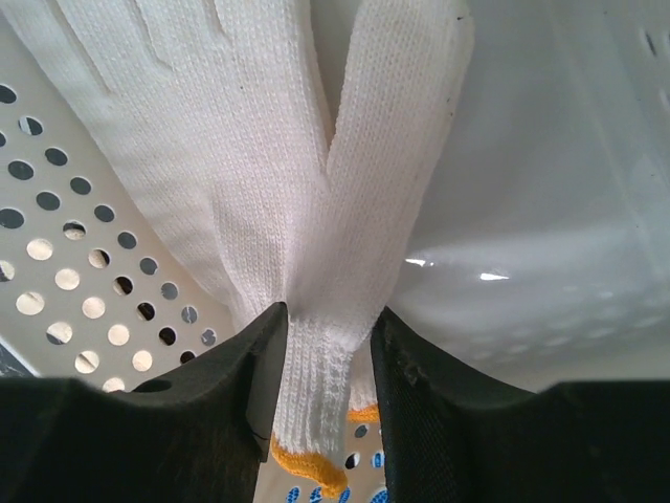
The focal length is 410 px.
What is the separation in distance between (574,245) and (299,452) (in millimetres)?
122

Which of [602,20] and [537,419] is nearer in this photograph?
[537,419]

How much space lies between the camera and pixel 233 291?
193 millimetres

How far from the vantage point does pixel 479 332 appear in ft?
0.558

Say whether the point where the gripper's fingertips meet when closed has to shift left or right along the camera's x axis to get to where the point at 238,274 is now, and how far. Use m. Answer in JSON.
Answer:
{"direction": "left", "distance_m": 0.036}

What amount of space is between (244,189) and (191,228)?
42 millimetres

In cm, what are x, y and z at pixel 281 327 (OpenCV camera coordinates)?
(-1.7, 2.2, 12.9)

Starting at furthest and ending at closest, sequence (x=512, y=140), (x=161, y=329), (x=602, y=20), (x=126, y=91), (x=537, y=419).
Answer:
(x=161, y=329), (x=126, y=91), (x=512, y=140), (x=602, y=20), (x=537, y=419)

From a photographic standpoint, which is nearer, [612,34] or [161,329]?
[612,34]

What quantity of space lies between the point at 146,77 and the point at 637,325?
0.643 feet

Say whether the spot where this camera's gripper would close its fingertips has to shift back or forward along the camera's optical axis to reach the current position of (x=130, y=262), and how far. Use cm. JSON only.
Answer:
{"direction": "forward", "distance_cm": 3.5}

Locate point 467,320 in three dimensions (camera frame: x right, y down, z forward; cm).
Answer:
(5.4, 2.6, 16.9)

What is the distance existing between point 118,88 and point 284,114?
0.226 ft

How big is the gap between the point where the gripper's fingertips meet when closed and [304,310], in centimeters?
1.4

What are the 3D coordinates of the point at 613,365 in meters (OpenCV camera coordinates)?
(0.104, 0.041, 0.152)

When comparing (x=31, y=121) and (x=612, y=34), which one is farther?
(x=31, y=121)

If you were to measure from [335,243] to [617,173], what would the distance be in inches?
3.44

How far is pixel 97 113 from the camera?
16.3 cm

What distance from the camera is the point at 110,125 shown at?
0.534 ft

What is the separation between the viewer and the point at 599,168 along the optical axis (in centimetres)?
12.3

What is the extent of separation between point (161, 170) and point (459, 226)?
11.8 centimetres

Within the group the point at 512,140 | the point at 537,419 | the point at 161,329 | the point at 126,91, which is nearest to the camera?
the point at 537,419

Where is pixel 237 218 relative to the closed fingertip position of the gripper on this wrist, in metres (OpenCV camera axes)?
(-0.035, -0.034, 0.008)

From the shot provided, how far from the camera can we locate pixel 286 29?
0.121 meters

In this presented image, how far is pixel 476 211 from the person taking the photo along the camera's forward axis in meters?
0.143

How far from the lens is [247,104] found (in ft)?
0.447

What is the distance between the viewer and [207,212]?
166mm
